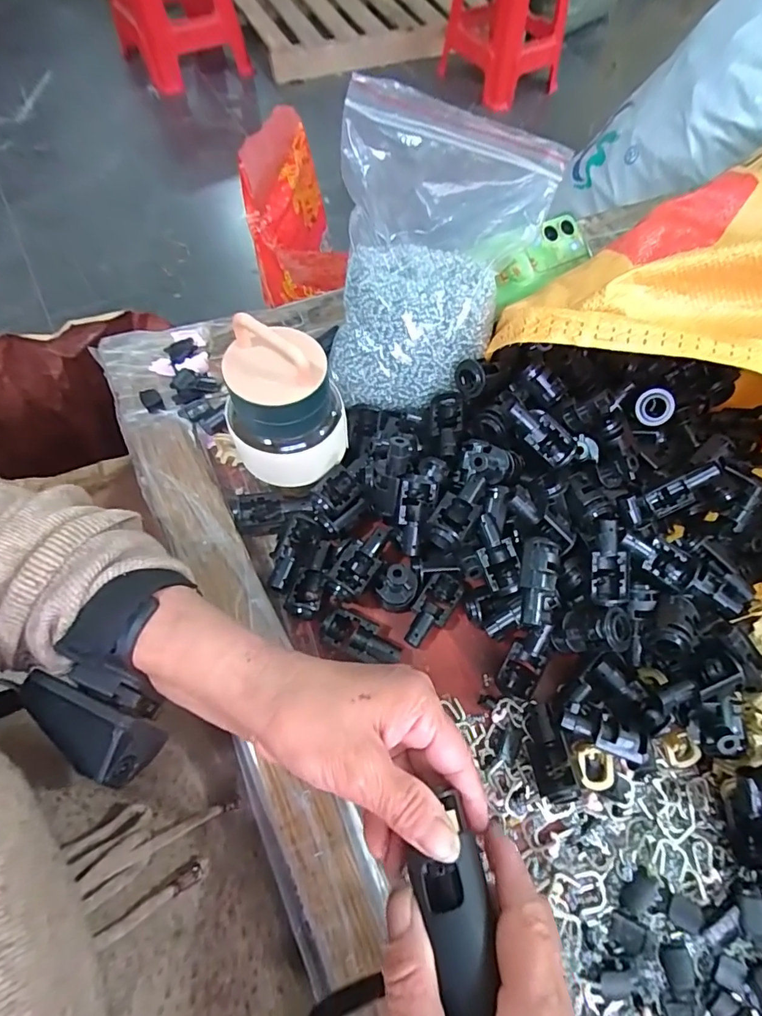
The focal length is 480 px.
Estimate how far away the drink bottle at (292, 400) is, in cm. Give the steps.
Edges: (284, 327), (284, 488)
Physical size ≈ 10.5 cm
Size in the image = 488 − 327 = 161 px
Depth = focal length × physical size / size in the image = 480 × 10.5 / 161 = 31.3 cm
